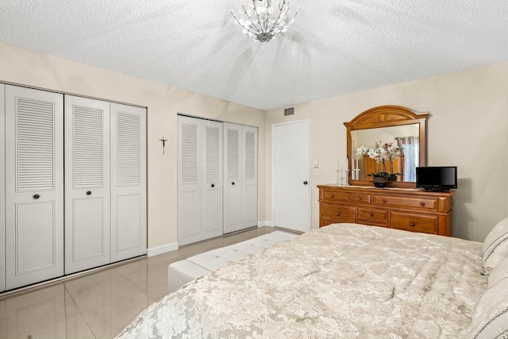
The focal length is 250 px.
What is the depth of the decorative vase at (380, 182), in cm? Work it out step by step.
Opposite edges: (372, 181), (387, 181)
Real span ≈ 21.9 cm
Apparent span = 387 - 372 = 15 px
Depth = focal length · real span / apparent span = 250 · 21.9 / 15 = 365.0 cm
